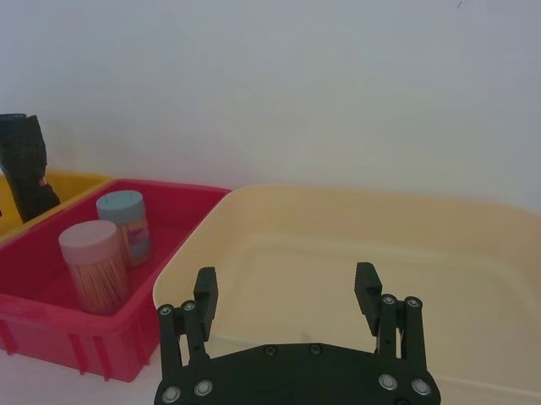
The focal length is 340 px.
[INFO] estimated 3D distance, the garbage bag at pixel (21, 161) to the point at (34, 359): 0.246 m
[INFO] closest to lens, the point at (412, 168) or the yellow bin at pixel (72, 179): the point at (412, 168)
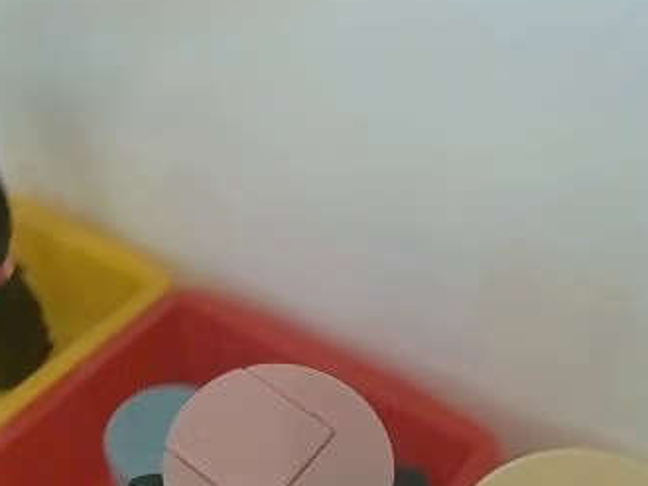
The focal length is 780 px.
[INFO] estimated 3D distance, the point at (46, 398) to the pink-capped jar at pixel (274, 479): 0.210 m
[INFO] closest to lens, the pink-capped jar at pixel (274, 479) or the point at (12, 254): the pink-capped jar at pixel (274, 479)
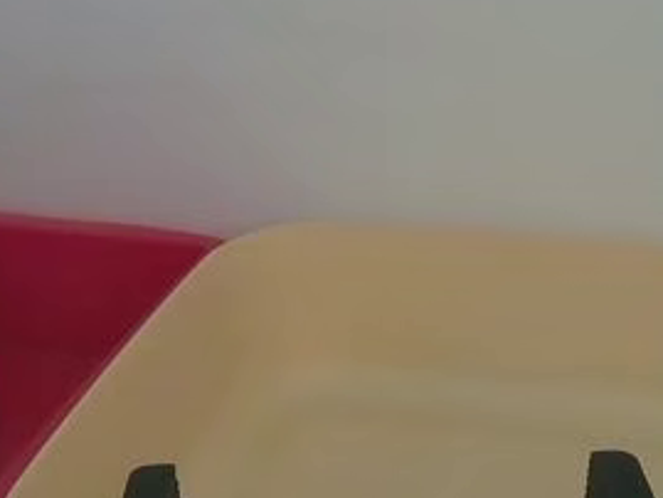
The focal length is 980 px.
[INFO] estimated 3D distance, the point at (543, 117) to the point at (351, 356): 0.137 m
